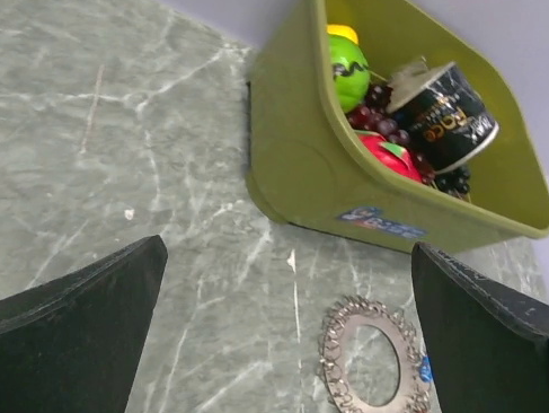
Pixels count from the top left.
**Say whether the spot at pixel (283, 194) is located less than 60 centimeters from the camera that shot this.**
Yes.

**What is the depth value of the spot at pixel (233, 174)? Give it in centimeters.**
Roughly 48.2 centimeters from the viewpoint.

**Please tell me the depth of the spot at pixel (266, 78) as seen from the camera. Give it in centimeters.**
Roughly 47.6 centimeters.

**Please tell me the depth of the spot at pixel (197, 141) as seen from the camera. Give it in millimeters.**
It's roughly 471 millimeters from the lens.

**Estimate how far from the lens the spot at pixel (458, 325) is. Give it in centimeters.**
Estimated at 10.1 centimeters.

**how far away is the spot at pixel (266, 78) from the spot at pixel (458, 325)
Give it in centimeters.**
Best guess: 41.3 centimeters.

